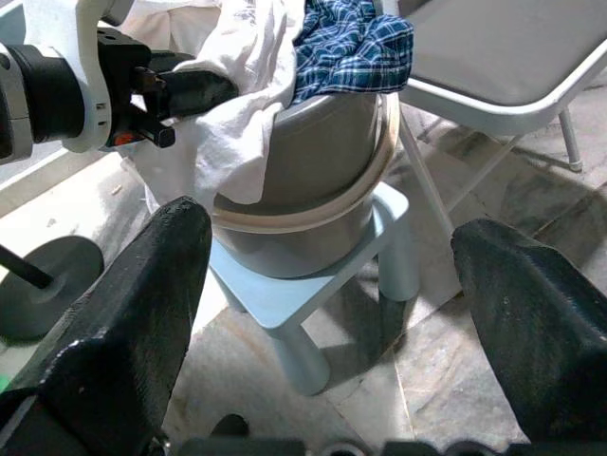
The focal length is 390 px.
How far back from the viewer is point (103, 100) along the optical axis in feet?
0.734

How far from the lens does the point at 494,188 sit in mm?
904

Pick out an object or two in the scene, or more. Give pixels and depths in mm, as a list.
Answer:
- grey basket (313, 153): 331 mm

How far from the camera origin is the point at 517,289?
0.073 metres

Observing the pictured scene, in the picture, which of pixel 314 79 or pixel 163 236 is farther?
pixel 314 79

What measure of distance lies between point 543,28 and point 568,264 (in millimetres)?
655

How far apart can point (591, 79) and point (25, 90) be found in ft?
2.085

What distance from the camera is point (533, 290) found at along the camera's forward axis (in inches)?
2.70

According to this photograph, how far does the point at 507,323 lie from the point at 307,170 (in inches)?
11.00

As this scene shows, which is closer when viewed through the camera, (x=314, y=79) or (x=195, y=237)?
(x=195, y=237)

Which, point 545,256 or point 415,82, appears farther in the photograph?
point 415,82

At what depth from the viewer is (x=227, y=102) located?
27.5 centimetres

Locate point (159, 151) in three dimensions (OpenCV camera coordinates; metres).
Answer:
(-0.099, -0.049, 0.269)

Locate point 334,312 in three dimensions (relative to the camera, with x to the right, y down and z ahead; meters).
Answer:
(0.074, 0.194, 0.819)

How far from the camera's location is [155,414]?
7.0 cm

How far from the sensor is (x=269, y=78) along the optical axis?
12.01 inches

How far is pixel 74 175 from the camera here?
50.83 inches

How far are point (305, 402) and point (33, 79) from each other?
69.2 cm
